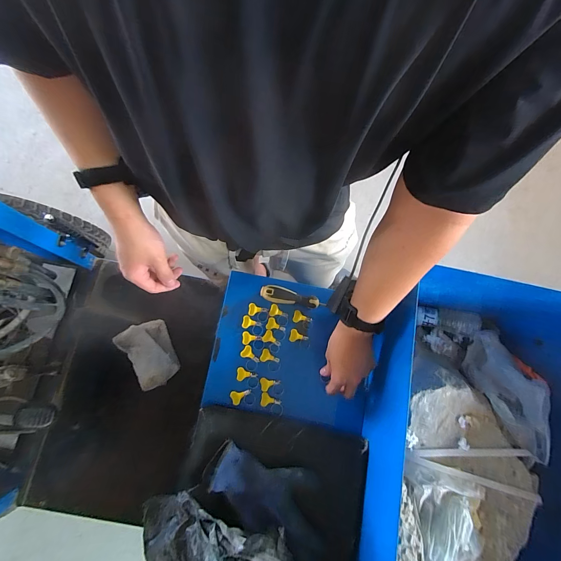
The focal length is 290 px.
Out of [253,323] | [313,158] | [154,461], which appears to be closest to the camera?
[313,158]

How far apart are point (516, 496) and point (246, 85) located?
0.794m

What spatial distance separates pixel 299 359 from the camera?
55.9 cm

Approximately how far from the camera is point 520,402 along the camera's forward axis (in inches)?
22.78

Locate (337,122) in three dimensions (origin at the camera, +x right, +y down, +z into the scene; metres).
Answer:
(0.044, -0.123, 0.226)

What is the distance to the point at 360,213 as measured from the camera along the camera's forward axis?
64.8cm

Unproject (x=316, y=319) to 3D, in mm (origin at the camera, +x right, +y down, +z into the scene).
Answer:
(70, 77, 574)

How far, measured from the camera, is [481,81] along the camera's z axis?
19.9 cm

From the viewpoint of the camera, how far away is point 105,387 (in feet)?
2.765

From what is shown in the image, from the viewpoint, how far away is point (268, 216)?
1.218 ft

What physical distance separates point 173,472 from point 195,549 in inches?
18.86

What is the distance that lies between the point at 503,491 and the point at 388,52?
74.4 cm

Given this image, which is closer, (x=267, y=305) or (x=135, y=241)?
(x=135, y=241)

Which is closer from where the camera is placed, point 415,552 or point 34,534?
point 415,552

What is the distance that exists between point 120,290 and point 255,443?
0.669m

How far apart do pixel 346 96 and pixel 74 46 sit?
0.201 m

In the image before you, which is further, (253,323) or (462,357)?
(462,357)

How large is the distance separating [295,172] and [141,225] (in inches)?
9.54

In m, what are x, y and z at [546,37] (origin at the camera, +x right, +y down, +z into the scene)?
(0.151, -0.138, 0.165)

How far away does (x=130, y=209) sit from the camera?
39.8 cm

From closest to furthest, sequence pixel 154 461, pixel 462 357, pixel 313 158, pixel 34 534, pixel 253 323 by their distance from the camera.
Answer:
pixel 313 158 < pixel 253 323 < pixel 462 357 < pixel 154 461 < pixel 34 534

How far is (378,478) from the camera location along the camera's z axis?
1.480 feet

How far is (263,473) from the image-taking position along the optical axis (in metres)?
0.474
